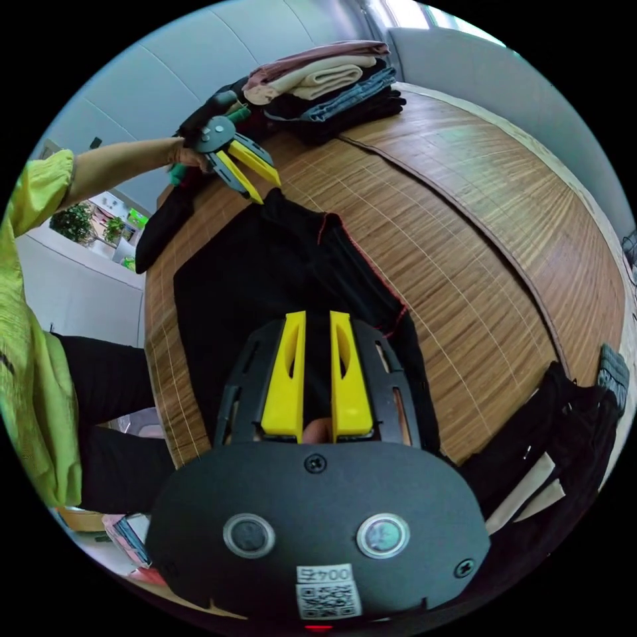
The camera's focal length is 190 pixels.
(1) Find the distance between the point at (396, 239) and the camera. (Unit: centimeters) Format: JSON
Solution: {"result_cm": 19.6}
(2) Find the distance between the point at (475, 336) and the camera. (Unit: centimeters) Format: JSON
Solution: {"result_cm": 15.2}
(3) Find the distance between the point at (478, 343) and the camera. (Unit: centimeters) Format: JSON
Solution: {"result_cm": 15.0}
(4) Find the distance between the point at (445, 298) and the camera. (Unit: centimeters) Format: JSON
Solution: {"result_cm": 16.9}
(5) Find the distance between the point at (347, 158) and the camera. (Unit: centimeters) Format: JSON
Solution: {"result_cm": 23.2}
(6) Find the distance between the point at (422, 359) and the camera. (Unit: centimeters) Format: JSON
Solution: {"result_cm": 17.0}
